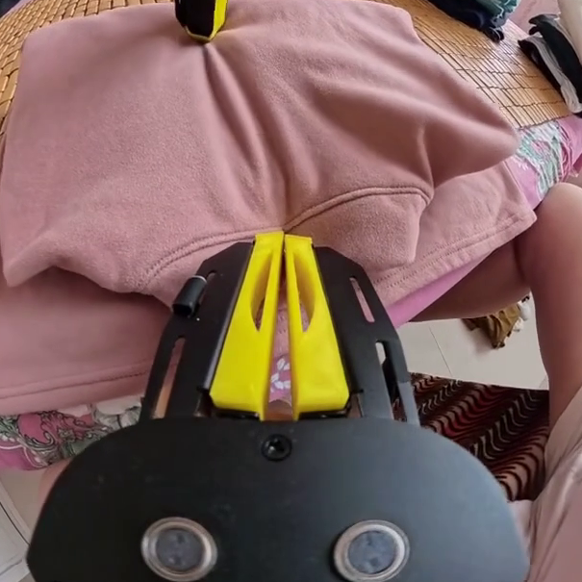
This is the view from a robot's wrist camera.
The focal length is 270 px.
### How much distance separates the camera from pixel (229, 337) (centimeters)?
About 7.9 cm.

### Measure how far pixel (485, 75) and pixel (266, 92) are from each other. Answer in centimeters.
About 39.6 cm.

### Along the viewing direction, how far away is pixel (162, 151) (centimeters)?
About 12.6 cm.

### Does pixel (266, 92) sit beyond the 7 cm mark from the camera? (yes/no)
Yes.

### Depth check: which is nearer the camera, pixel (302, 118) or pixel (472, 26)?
Pixel (302, 118).

